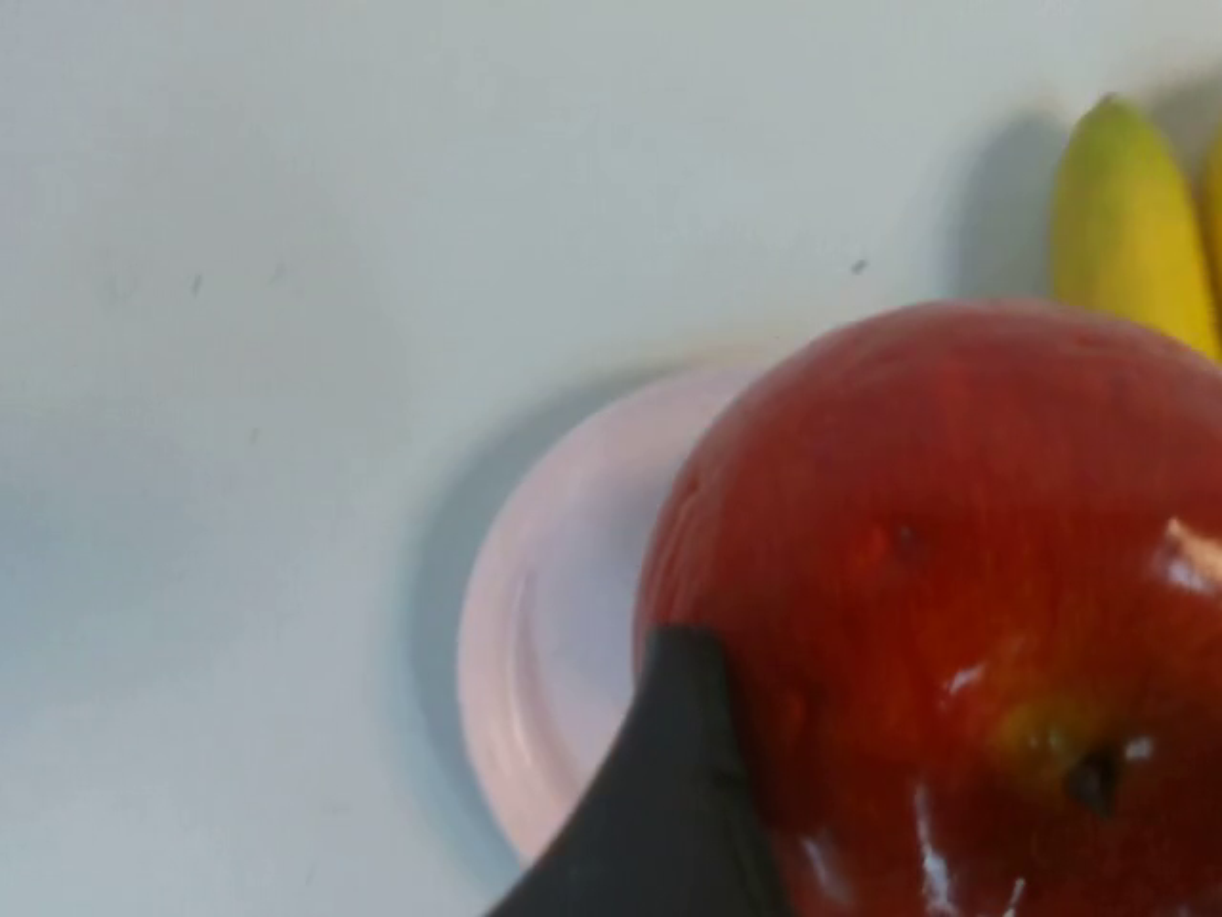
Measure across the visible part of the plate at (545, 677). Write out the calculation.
Actual size ≈ 13.2 cm
Edge pixels: (487, 798), (649, 385)
Size in pixels = sqrt((649 - 487)^2 + (798 - 385)^2) = 444 px
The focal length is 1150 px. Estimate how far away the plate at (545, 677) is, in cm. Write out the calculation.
Distance = focal length * actual size / size in pixels = 1150 * 13.2 / 444 = 34.2 cm
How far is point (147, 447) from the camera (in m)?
0.39
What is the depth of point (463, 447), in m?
0.36
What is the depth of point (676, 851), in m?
0.07
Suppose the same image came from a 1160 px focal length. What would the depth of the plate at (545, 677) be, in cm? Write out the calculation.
Distance = focal length * actual size / size in pixels = 1160 * 13.2 / 444 = 34.5 cm
